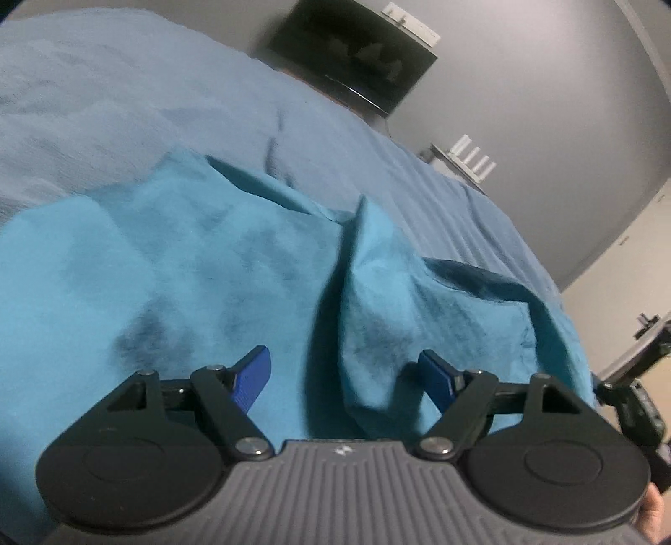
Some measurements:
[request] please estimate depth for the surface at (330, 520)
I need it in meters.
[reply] 0.04 meters.
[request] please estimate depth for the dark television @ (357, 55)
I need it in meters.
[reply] 1.30 meters.
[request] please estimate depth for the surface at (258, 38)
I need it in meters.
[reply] 1.35 meters.
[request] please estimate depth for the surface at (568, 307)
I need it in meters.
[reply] 2.37 meters.
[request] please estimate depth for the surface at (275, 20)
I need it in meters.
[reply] 1.28 meters.
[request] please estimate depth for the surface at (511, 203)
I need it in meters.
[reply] 1.90 meters.
